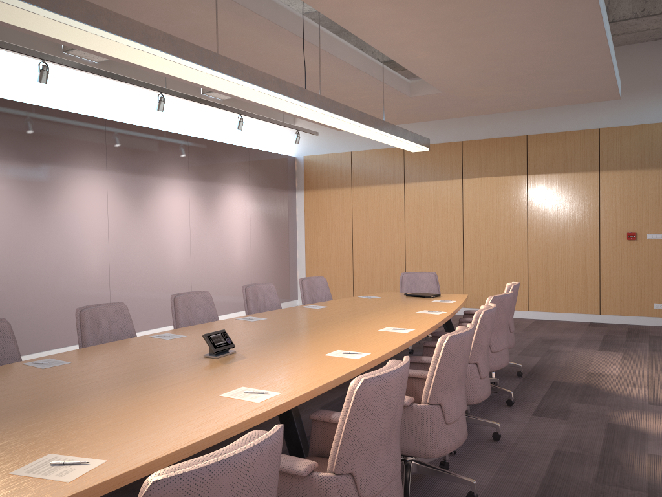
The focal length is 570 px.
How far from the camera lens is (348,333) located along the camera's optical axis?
13.6ft

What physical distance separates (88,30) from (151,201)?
593 cm

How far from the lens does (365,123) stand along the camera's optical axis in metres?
5.09

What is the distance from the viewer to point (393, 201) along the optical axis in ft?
35.0

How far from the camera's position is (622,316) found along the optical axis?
887cm

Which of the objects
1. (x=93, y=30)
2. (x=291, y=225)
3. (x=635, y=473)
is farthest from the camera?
(x=291, y=225)

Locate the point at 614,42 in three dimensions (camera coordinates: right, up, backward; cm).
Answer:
(425, 308, -859)

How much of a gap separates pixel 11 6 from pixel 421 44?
347 centimetres

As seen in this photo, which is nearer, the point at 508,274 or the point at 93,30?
the point at 93,30

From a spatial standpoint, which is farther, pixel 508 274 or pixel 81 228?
pixel 508 274

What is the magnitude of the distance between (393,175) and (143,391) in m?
8.46

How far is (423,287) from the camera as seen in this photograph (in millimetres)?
7404

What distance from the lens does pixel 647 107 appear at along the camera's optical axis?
8618mm

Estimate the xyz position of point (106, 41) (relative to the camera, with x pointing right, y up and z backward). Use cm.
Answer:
(-106, 98, -271)

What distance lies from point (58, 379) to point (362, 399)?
1743 mm

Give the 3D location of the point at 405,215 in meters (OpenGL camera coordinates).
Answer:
(1.36, 0.60, -10.56)

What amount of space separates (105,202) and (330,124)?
4.08m

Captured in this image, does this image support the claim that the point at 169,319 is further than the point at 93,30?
Yes

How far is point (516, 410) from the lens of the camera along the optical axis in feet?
15.4

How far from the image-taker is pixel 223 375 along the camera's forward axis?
9.78ft

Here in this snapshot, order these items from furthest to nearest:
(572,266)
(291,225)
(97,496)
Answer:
(291,225) → (572,266) → (97,496)

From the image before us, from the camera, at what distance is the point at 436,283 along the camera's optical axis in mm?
7390

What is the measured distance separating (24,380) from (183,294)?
229cm
